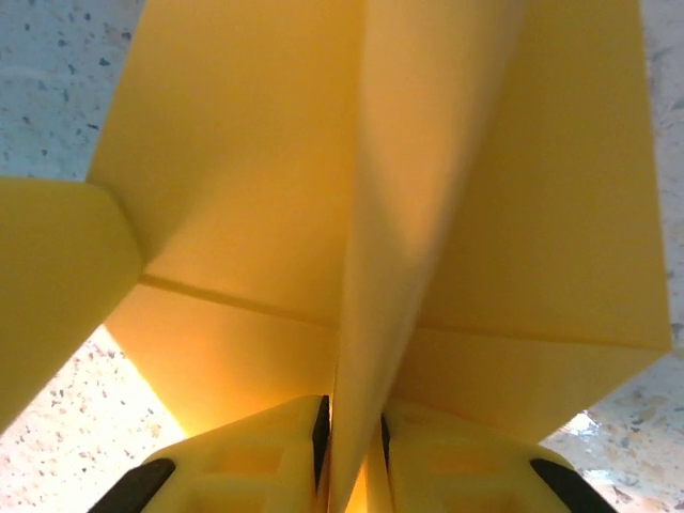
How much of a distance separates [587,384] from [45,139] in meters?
0.137

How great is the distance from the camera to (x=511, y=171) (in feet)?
0.242

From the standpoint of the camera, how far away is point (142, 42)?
0.086m

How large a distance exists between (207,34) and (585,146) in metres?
0.073

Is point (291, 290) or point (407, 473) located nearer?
point (407, 473)

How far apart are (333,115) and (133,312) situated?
0.241 ft

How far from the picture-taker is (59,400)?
137 mm

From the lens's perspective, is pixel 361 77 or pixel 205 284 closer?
pixel 361 77

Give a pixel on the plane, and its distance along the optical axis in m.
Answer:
(246, 160), 0.088 m

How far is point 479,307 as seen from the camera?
0.083 metres

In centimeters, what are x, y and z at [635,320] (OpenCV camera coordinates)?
(5.3, 1.1, 7.5)

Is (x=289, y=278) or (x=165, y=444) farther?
(x=165, y=444)

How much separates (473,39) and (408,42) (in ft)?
0.036

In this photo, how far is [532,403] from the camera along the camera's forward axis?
86mm

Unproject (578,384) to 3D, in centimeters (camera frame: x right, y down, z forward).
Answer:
(4.6, 2.4, 8.2)

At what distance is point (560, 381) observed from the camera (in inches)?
3.25

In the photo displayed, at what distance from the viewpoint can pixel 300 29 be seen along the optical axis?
7.7 cm

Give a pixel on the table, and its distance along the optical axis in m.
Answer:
[43, 48], 0.096 m

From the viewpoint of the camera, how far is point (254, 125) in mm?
85
